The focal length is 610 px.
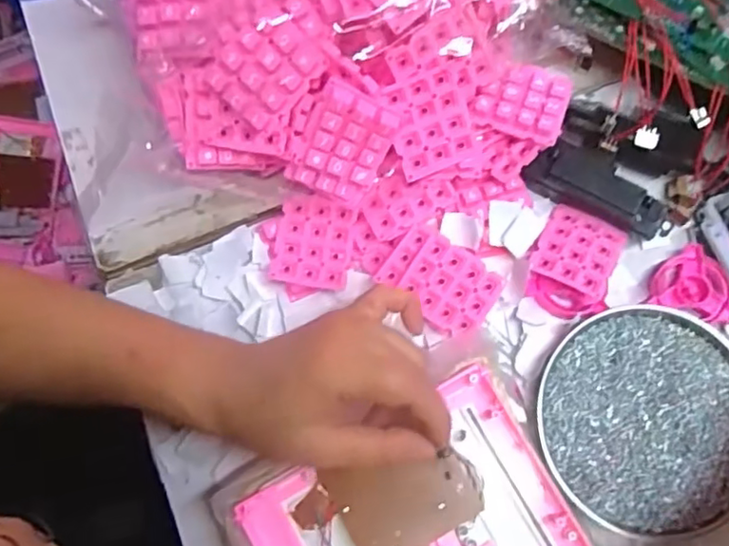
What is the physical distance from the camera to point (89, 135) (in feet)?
1.47

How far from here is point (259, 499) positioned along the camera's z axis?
13.67 inches

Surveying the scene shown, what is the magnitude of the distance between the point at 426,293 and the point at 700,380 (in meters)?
0.18

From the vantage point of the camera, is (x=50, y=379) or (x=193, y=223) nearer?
(x=50, y=379)

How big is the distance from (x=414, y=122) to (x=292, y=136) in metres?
0.07

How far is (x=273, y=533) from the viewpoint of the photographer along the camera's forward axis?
34.5cm

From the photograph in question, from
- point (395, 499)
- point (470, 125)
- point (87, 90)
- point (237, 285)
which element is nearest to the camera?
point (395, 499)

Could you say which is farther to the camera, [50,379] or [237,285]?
[237,285]

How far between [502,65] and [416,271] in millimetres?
140

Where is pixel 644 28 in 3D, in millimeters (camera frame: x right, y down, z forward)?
(182, -159, 385)

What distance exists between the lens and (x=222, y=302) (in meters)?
0.41

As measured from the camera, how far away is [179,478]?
1.284ft

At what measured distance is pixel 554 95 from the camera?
385 millimetres

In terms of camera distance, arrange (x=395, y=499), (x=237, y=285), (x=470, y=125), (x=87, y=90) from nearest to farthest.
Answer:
(x=395, y=499), (x=470, y=125), (x=237, y=285), (x=87, y=90)

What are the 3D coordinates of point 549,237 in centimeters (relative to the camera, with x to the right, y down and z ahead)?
(12.2, -2.3, 39.1)

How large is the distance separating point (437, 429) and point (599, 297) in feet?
0.48

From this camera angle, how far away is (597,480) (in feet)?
1.16

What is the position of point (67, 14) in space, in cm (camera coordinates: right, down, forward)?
(-22.2, -19.5, 47.7)

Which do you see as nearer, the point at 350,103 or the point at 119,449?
the point at 350,103

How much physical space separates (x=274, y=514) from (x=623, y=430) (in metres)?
0.21

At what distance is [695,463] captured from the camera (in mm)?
339

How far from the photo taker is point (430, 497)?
13.35 inches

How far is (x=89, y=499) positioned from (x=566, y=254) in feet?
1.18
